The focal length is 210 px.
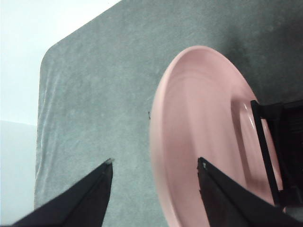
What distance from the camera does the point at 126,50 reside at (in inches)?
18.10

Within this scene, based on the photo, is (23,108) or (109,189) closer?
(109,189)

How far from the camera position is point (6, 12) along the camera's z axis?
19.66 inches

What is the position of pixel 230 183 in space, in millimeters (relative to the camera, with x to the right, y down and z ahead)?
(32, 30, 92)

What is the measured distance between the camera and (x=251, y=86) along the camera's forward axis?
301mm

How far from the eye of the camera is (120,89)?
17.57 inches

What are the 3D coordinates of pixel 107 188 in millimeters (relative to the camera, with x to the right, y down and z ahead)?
(-25, 39, 113)

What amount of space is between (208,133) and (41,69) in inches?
23.94

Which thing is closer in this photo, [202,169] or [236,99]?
[202,169]

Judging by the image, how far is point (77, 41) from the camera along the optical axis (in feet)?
1.876

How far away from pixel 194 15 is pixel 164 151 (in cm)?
31.6

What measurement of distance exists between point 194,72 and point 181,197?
0.113 meters

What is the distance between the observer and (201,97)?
0.220 meters

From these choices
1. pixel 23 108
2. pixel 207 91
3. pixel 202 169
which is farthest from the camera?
pixel 23 108

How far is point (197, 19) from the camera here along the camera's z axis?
1.230 feet

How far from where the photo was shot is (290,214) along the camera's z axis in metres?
0.249

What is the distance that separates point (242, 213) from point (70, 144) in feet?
1.594
